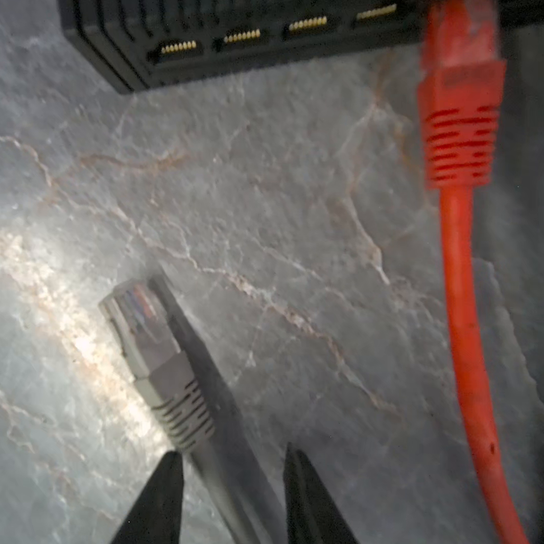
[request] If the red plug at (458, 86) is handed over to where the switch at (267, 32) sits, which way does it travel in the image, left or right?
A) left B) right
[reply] A
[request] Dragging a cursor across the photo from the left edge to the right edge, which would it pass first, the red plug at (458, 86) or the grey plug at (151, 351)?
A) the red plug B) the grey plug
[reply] B
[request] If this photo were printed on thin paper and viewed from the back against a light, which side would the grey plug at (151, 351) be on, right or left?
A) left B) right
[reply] B
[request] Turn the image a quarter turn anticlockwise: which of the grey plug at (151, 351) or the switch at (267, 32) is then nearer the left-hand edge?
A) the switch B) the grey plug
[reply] A
